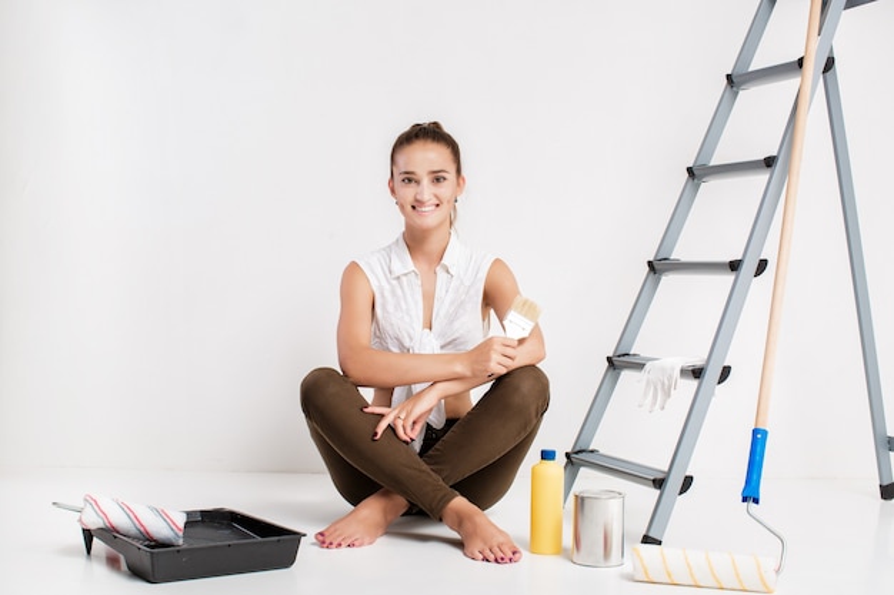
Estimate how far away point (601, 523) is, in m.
2.332
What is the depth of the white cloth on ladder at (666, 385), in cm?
272.1
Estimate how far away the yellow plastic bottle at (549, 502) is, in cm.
243.2
